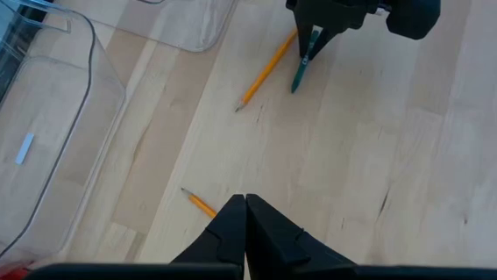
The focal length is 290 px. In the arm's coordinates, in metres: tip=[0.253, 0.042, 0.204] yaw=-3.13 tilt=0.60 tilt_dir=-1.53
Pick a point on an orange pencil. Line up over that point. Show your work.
Orange pencil: at (194, 198)
Going straight down, the gripper lands at: (233, 225)
Gap right in the picture ≈ -0.045 m
Gap up in the picture ≈ 0.031 m
Picture right, in the arm's axes = (cos(yaw), sin(yaw)) = (cos(-3.13), sin(-3.13)) = (-1.000, -0.012)
Picture up, in the arm's axes = (-sin(yaw), cos(yaw)) = (0.012, -1.000)
Move = gap right × picture right + gap up × picture up = -0.045 × (-1.000, -0.012) + 0.031 × (0.012, -1.000) = (0.045, -0.030) m
New position = tip + move = (0.253, 0.042) + (0.045, -0.030) = (0.298, 0.012) m
Distance to move = √(0.045² + (-0.030)²) = 0.054 m
Already lined up (within 0.02 m)? 0.054 ≥ 0.02, so no
